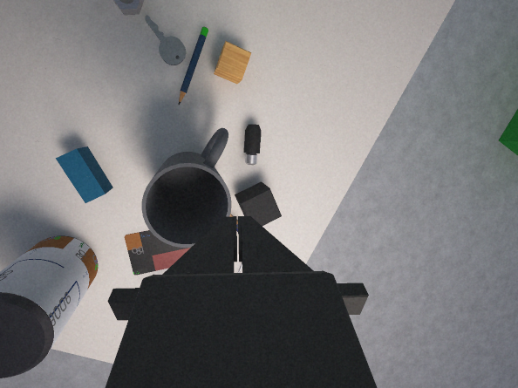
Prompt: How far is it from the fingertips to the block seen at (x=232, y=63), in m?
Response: 0.187 m

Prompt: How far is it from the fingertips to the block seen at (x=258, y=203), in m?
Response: 0.149 m

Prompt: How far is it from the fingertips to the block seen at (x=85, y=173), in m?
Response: 0.193 m

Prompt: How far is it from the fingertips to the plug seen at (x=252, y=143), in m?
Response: 0.166 m

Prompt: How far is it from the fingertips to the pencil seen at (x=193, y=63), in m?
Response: 0.205 m

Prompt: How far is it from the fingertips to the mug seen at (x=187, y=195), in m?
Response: 0.175 m

